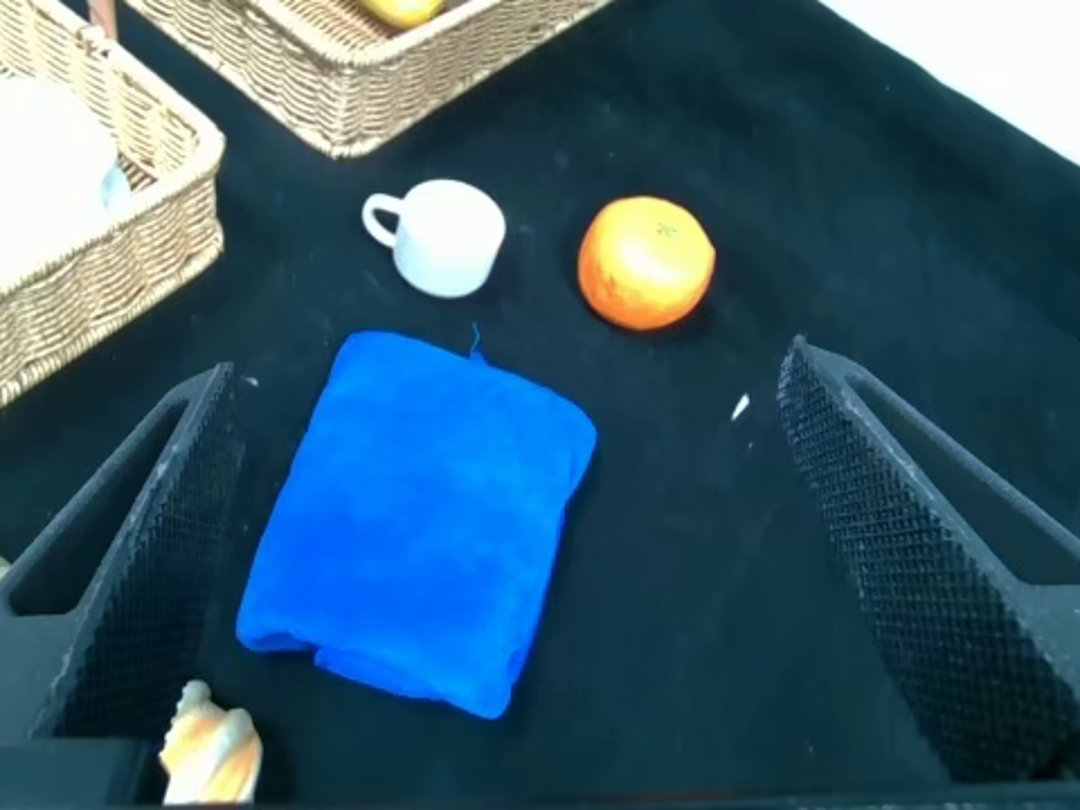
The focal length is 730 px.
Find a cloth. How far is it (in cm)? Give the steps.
Position in the image: (419, 507)
Edges: (291, 469), (557, 554)
Apparent size = sqrt((557 - 291)**2 + (554 - 469)**2) = 279 px
True size ~ 11.7 cm
Distance from the camera = focal length * true size / apparent size = 730 * 11.7 / 279 = 30.6 cm
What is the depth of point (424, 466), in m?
0.307
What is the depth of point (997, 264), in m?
0.535
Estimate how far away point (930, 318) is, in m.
0.487
